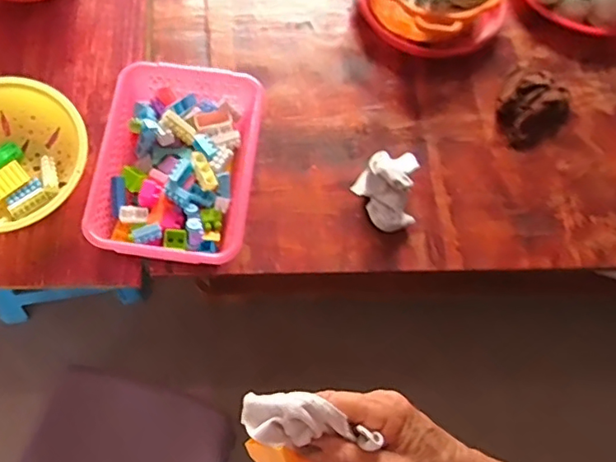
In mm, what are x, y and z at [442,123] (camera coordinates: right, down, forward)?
(197, -162, 960)

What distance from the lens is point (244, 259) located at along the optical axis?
79.9 centimetres

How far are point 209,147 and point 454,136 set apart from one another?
1.279 ft

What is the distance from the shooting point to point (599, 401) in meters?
1.72

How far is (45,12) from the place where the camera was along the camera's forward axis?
36.62 inches

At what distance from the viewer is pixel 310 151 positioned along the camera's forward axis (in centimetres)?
90.2

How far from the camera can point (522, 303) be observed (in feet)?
5.35

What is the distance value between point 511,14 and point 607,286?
82.9 centimetres

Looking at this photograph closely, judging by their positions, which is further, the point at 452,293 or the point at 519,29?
the point at 452,293

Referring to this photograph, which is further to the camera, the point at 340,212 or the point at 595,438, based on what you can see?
the point at 595,438

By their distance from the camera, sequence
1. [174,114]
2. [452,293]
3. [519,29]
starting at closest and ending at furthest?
[174,114]
[519,29]
[452,293]

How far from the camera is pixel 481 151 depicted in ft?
3.11

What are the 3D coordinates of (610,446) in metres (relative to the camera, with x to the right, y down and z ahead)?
(0.835, 0.626, 1.726)

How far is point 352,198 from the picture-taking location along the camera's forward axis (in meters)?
0.87

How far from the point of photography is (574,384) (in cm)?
171.4

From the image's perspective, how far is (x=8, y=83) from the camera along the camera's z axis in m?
0.78

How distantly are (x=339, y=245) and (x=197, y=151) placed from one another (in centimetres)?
25.1

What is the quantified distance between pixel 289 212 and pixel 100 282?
0.982 feet

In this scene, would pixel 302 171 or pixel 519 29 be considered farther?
pixel 519 29

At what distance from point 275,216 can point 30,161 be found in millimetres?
391

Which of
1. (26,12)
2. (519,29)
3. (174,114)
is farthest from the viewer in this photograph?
(519,29)

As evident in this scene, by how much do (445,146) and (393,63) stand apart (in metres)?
0.17

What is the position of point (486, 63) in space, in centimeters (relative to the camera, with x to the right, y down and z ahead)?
(26.9, -26.1, 101.0)
